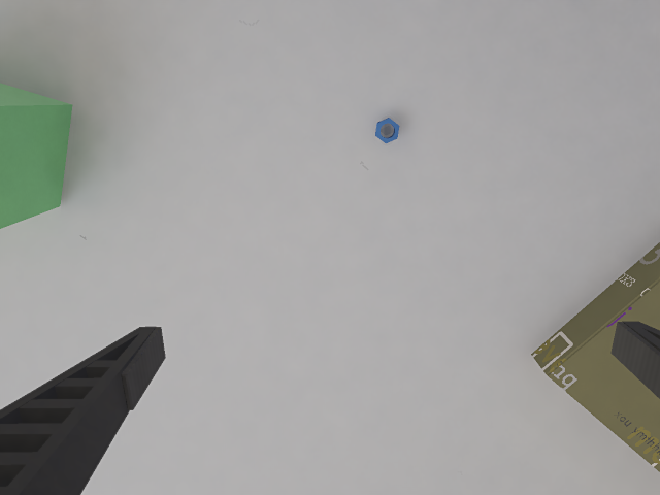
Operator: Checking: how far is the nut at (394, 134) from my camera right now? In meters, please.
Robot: approx. 0.204 m
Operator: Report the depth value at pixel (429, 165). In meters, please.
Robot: approx. 0.212 m
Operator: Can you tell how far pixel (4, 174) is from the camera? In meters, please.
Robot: approx. 0.176 m
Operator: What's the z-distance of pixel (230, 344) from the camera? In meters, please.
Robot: approx. 0.243 m
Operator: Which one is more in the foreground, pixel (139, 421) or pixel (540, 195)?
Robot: pixel (540, 195)
